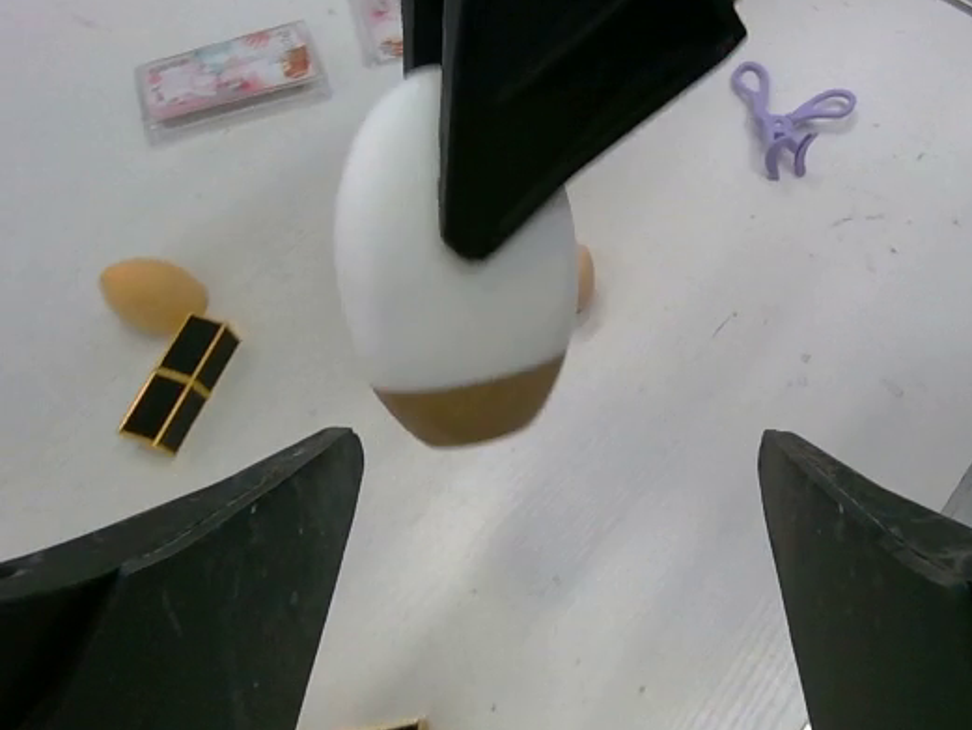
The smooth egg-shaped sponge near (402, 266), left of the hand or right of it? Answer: To reach the smooth egg-shaped sponge near (402, 266), the hand has to go left.
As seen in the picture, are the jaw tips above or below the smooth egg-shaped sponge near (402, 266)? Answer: In the picture, the jaw tips are below the smooth egg-shaped sponge near (402, 266).
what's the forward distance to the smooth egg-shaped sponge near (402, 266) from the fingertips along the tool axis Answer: In the pointing direction, the distance still to close between the jaws and the smooth egg-shaped sponge near (402, 266) is 1.8 inches.
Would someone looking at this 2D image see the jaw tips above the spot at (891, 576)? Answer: Yes.
